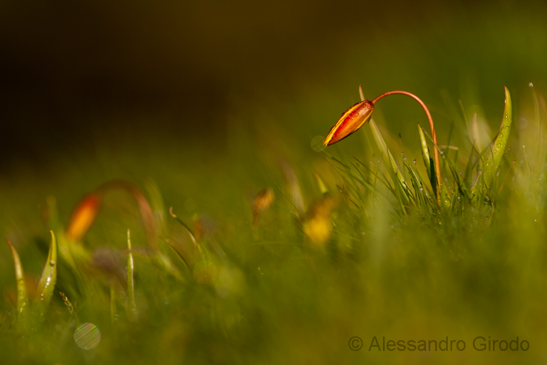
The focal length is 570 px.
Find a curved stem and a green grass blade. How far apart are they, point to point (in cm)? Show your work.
Curved stem: pixel (433, 134), depth ≈ 26.6 cm
Green grass blade: pixel (499, 142), depth ≈ 26.3 cm
Offset across the image ≈ 3.0 cm
Depth offset = 26.6 − 26.3 = 0.3 cm
Straight-line distance = √(offset across the image² + depth offset²) = √(3.0² + 0.3²) = 3.0 cm
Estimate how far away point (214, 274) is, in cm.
26.2
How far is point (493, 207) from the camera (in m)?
0.250
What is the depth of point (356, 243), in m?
0.258
